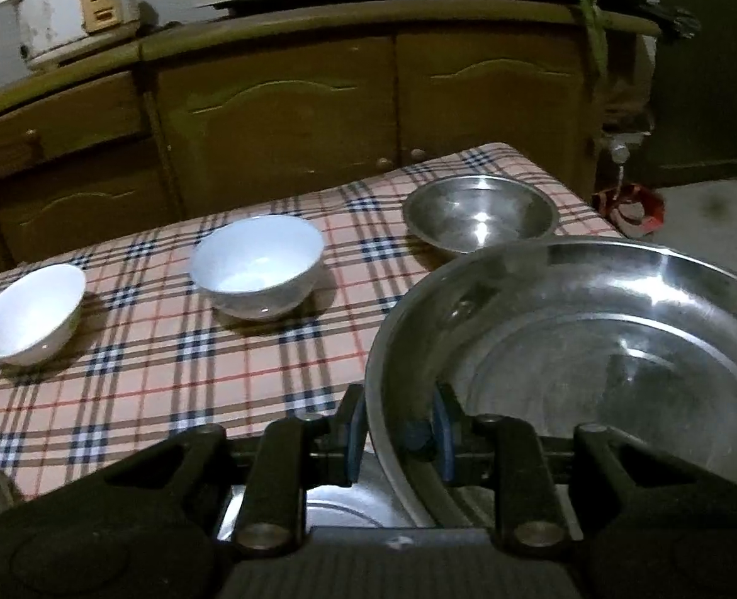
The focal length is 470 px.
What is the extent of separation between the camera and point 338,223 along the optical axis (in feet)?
1.68

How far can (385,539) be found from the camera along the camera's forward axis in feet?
0.20

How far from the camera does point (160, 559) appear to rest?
52mm

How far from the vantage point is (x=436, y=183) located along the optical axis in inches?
19.41

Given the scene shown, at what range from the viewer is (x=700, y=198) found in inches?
52.54

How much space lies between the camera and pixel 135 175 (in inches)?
24.83

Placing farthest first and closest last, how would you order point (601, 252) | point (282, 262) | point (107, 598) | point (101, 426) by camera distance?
point (282, 262), point (101, 426), point (601, 252), point (107, 598)

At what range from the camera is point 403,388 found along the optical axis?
0.16 m

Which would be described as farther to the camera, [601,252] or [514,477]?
[601,252]

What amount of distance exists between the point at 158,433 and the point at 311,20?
0.52 m

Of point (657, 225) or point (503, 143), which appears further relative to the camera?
point (657, 225)

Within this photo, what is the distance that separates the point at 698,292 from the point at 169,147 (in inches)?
25.85

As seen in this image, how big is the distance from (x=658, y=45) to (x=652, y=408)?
1393mm

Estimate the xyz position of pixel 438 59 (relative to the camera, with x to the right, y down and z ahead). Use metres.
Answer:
(0.095, -0.339, 0.600)

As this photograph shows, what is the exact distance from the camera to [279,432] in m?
0.10

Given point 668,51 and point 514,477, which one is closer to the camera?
point 514,477

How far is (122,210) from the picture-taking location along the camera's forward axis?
656 millimetres

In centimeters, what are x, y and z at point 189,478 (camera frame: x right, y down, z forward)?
(-3.2, 3.2, 7.6)

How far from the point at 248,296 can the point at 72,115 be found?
1.508ft

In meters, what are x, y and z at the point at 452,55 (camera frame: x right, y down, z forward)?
(0.114, -0.347, 0.599)

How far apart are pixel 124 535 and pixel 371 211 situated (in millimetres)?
489

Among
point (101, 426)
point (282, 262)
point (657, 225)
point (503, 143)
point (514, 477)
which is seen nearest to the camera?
point (514, 477)

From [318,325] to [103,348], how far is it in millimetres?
207
